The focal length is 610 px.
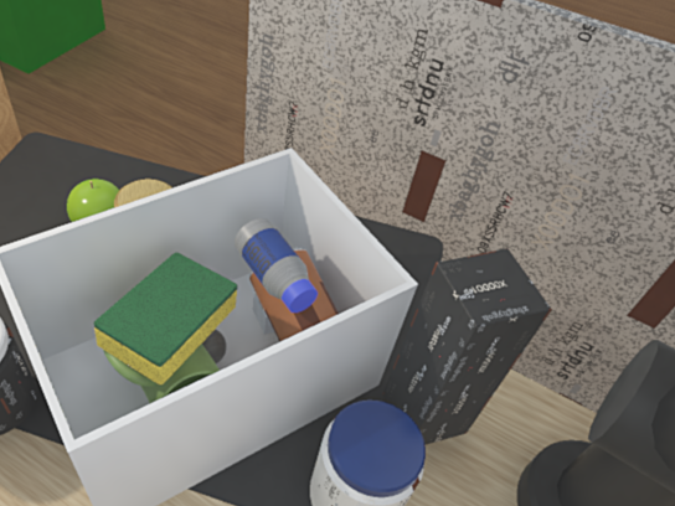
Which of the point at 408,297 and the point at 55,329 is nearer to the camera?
the point at 408,297

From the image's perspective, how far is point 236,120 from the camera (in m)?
2.252

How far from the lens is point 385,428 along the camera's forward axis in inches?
19.39

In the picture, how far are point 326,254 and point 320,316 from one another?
72 millimetres

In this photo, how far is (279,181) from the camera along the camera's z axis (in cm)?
63.8

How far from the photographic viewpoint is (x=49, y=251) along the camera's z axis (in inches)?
20.20

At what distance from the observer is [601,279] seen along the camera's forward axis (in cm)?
101.1

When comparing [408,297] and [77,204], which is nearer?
[408,297]

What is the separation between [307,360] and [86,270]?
0.753 ft

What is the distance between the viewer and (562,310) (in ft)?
3.566

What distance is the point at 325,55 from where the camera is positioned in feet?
3.244

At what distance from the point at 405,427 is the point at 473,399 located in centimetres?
9.4

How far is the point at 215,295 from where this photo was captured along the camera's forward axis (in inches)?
20.85

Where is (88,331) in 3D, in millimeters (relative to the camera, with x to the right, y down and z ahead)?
(-260, 83, 618)

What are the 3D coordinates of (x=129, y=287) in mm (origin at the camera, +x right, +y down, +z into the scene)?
(-212, 35, 609)

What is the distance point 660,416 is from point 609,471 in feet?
0.331
